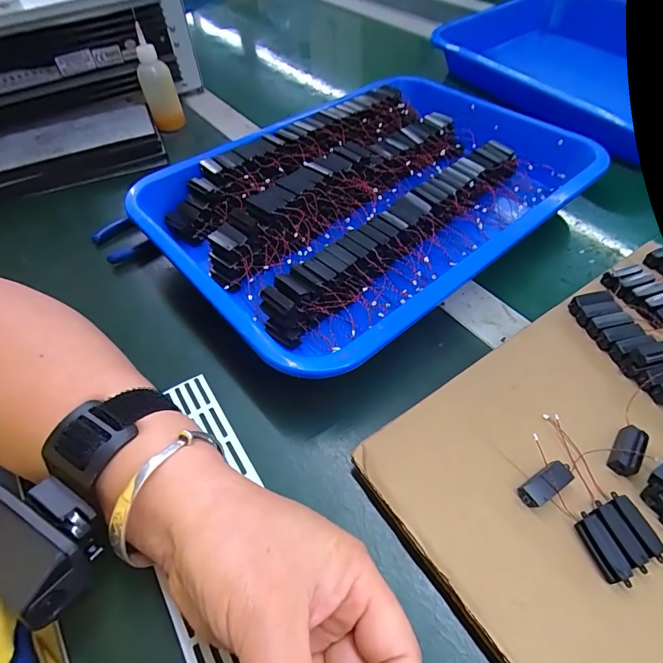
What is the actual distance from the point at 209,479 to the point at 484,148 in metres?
0.370

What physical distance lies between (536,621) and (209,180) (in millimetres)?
378

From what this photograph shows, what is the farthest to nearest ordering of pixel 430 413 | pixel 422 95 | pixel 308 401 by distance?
pixel 422 95 > pixel 308 401 > pixel 430 413

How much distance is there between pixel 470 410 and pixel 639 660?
12.5 centimetres

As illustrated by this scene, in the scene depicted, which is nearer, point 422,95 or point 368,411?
point 368,411

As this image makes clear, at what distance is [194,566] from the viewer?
154mm

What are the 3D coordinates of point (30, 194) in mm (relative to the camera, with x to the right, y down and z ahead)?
(-325, -149, 448)

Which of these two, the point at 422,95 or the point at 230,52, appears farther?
the point at 230,52

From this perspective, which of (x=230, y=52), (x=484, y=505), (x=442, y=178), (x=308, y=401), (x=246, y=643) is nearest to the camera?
(x=246, y=643)

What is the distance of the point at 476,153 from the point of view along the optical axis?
0.380 meters

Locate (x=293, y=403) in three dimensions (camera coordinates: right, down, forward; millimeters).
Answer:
(-26, 48, 277)

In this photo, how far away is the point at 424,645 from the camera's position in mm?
193

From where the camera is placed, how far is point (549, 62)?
624mm

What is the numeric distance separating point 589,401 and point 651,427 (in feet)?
0.105

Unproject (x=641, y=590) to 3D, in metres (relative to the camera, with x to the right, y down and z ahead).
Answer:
(0.140, 0.117, 0.187)

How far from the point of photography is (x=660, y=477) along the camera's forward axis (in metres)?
0.204

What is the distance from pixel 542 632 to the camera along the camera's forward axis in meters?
0.180

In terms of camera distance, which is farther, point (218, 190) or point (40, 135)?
point (40, 135)

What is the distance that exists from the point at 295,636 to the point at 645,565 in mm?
166

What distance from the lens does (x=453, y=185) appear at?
355 mm

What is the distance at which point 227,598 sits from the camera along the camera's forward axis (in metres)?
0.144

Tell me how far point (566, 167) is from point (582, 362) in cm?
20.3

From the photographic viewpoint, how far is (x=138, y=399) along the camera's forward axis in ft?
0.697
